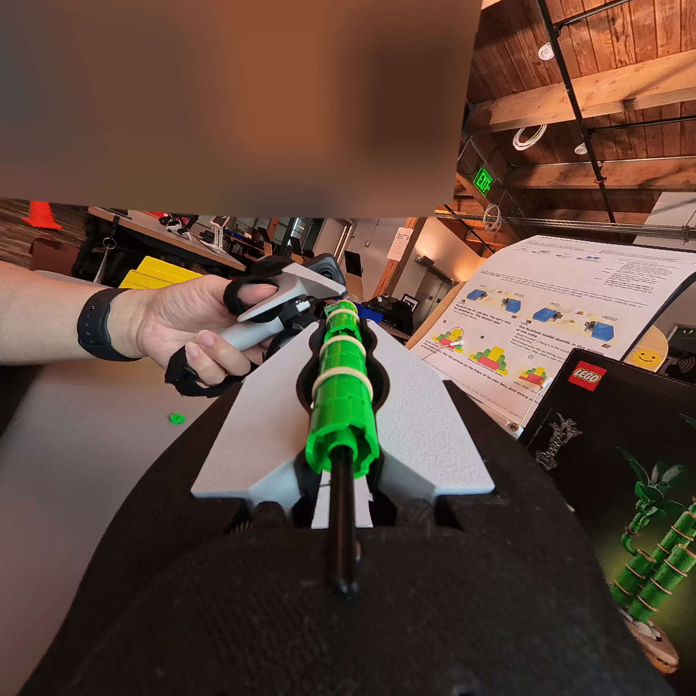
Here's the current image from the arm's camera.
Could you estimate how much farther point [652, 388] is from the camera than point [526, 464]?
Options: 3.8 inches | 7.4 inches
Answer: 7.4 inches
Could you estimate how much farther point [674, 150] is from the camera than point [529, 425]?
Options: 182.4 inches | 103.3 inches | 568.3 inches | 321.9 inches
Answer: 103.3 inches
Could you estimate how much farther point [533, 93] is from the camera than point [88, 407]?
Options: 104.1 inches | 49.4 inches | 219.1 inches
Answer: 104.1 inches
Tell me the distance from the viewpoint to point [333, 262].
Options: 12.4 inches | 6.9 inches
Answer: 12.4 inches
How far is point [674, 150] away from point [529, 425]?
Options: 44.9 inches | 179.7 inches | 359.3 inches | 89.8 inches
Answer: 179.7 inches
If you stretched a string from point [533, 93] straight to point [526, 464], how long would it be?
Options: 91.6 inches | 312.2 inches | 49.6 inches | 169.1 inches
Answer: 169.1 inches
